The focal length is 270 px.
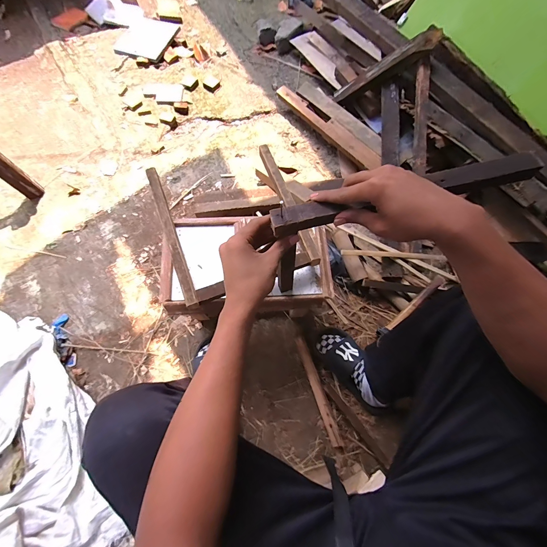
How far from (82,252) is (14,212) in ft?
1.120

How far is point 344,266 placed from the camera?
0.862 m

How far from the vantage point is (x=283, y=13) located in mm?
1410

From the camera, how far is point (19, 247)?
958mm

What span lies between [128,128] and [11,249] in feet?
2.107

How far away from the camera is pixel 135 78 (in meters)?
1.257

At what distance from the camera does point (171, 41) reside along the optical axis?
1.316 metres

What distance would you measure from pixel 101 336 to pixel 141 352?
5.49 inches

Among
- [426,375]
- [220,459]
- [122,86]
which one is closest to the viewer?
[220,459]

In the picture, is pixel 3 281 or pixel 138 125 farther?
pixel 138 125

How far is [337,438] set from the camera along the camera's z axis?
0.728 metres

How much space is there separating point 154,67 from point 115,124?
37.2 cm

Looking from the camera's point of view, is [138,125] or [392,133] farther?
[138,125]

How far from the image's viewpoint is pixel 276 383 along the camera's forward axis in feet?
2.675

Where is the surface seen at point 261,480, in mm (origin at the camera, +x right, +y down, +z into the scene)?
(-17, 285, 374)

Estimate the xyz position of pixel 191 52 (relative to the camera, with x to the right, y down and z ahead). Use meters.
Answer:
(-0.392, -1.061, 1.305)

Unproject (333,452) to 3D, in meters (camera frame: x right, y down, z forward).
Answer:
(0.162, 0.488, 0.739)

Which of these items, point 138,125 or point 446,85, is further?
point 138,125

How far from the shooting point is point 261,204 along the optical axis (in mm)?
943

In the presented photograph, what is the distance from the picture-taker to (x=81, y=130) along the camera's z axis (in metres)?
1.157

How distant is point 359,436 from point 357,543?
0.399 m

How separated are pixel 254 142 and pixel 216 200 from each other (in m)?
0.344

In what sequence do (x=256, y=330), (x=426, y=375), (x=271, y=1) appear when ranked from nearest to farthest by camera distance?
(x=426, y=375) → (x=256, y=330) → (x=271, y=1)
